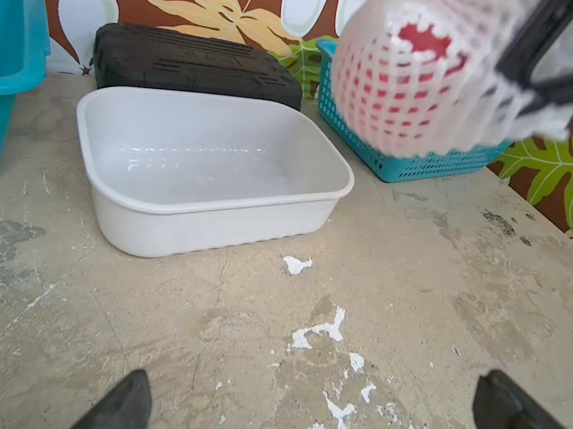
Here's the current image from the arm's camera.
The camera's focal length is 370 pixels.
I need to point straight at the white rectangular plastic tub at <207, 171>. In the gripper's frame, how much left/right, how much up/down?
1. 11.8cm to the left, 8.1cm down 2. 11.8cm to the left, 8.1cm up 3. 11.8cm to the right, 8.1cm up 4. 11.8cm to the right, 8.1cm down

1

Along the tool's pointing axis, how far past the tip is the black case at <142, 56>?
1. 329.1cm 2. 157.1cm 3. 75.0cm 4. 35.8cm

4

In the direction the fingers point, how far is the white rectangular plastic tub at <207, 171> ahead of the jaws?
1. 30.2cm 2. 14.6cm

1

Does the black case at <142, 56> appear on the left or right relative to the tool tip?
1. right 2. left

2

